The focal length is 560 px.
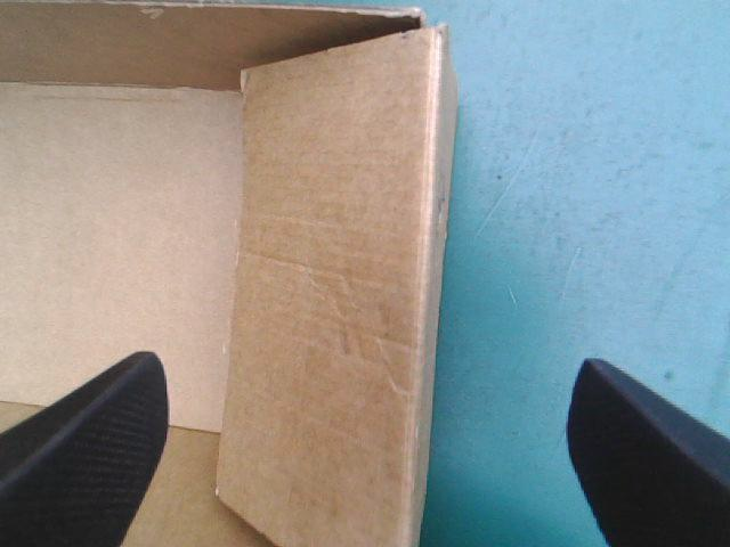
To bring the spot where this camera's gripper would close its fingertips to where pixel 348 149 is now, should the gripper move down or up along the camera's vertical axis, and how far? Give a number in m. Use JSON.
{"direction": "up", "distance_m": 0.064}

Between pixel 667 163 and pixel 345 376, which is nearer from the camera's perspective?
pixel 345 376

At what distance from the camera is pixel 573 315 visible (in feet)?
0.853

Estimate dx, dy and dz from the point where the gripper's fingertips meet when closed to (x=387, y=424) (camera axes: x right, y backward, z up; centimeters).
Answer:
(0.6, -5.0, -2.2)

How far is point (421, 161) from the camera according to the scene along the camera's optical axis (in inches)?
6.36

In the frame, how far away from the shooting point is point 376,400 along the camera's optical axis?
6.88 inches

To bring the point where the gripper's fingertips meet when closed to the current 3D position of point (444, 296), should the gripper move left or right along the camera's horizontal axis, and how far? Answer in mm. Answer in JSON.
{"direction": "right", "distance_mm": 38}

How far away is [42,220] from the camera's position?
30.8 centimetres

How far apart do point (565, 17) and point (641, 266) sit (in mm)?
115

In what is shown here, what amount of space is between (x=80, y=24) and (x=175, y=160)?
0.096 metres

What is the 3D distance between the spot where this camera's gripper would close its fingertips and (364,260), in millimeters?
62

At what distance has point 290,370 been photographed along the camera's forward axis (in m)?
0.203

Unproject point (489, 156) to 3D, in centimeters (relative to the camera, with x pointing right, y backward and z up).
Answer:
(5.9, -26.2, 4.2)

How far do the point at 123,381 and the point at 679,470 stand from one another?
0.092 m

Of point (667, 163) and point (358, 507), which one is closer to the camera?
point (358, 507)

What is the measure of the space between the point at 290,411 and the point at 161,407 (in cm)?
8.8

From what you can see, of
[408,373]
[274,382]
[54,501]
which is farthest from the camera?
[274,382]

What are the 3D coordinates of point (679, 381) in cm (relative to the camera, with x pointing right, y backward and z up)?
(14.0, -25.3, -6.0)

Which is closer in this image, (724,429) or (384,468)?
(384,468)

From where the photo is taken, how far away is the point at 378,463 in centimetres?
17.4

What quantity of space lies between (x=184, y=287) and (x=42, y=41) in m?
0.128

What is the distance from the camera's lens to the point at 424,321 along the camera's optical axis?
0.541ft

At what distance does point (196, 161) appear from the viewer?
0.289m

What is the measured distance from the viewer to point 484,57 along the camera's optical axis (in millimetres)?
259

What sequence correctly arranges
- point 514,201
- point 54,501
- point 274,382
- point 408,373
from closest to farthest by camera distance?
point 54,501 < point 408,373 < point 274,382 < point 514,201

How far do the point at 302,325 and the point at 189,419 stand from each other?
5.35 inches

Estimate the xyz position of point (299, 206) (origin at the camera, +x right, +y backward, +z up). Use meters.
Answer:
(-0.023, -0.200, 0.014)
